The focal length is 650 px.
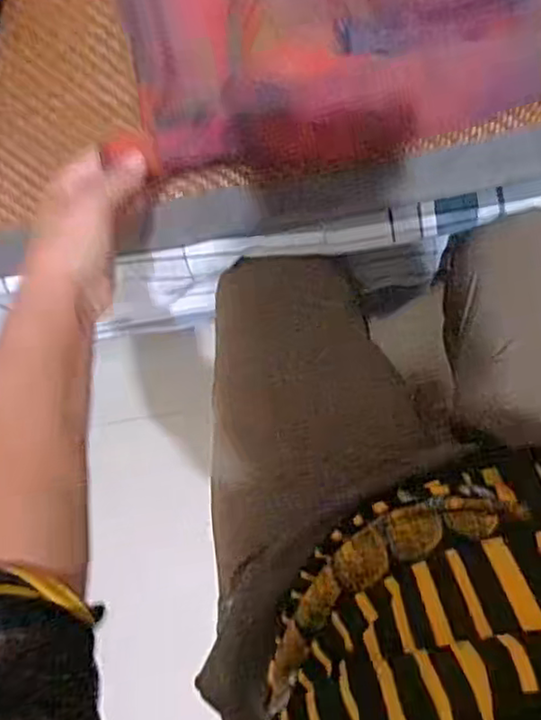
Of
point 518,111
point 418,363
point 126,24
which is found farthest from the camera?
point 418,363

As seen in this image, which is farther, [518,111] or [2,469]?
[518,111]

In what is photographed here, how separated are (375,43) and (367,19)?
24 millimetres

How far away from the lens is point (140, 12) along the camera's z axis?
57.4 cm

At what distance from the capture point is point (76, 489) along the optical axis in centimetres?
38.5

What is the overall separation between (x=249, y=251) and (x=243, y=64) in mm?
162

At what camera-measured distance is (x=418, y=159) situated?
534 mm

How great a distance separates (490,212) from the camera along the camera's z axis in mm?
546

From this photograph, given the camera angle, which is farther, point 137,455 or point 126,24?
point 137,455

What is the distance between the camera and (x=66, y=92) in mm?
594

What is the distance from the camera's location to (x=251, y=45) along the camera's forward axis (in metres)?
0.54

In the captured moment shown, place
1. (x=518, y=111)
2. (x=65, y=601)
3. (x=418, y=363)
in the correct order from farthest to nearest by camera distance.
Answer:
(x=418, y=363), (x=518, y=111), (x=65, y=601)

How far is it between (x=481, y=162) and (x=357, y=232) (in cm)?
12.4

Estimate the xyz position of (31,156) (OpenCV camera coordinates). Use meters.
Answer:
(-0.217, -0.187, 0.603)

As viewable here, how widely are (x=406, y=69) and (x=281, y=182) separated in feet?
0.49

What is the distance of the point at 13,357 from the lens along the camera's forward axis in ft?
1.24

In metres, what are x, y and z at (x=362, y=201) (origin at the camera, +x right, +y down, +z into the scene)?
(0.082, -0.141, 0.557)

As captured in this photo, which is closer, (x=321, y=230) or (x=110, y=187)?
(x=110, y=187)

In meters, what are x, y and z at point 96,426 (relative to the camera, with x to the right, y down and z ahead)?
(-0.261, 0.098, 1.035)

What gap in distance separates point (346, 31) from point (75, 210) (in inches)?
11.17

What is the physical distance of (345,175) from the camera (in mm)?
546

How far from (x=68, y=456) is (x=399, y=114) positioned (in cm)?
30.9

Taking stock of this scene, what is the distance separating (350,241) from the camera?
0.58 metres
